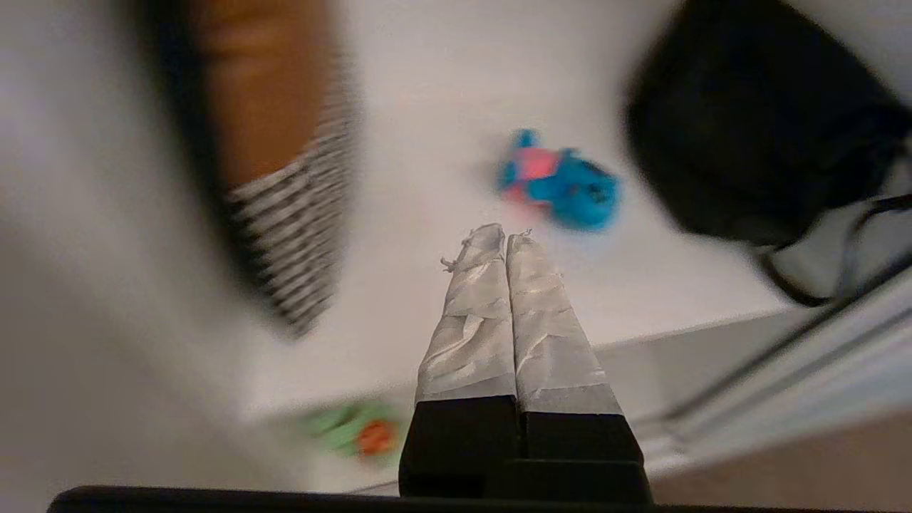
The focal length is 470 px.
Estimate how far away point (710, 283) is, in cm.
62.2
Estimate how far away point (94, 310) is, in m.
0.273
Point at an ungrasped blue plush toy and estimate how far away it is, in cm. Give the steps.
Location: (549, 177)
Endpoints: (511, 158), (616, 209)
Apparent size = √((616 - 511)² + (209 - 158)²) = 117 px
Actual size ≈ 15.2 cm
Distance from the camera = focal length · actual size / apparent size = 470 · 15.2 / 117 = 61.1 cm
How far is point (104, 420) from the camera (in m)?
0.280
